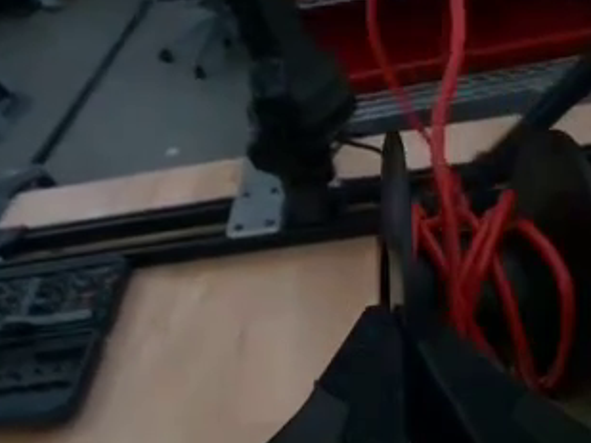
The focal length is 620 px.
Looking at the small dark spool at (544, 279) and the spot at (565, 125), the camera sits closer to the small dark spool at (544, 279).
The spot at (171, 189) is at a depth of 73cm.
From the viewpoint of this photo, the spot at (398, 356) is 8cm away.
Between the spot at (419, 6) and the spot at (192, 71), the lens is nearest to the spot at (419, 6).
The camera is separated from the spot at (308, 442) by 6cm.
